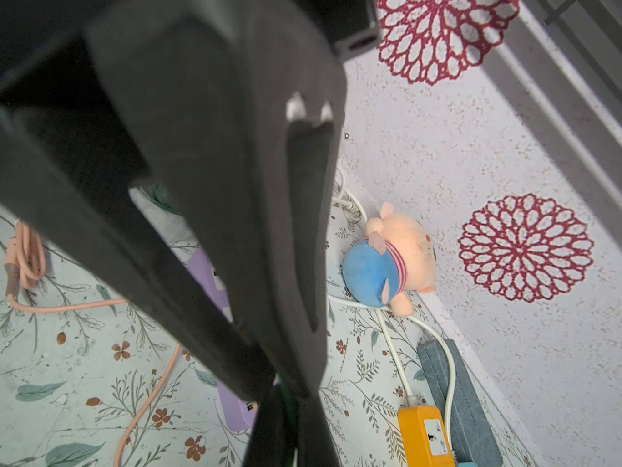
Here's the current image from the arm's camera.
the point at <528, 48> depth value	42.7cm.
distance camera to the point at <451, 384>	44.5cm.
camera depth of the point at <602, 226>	45.1cm.
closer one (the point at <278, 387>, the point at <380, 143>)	The point at <278, 387>.
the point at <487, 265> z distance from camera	54.1cm.
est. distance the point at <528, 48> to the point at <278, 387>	52.5cm.
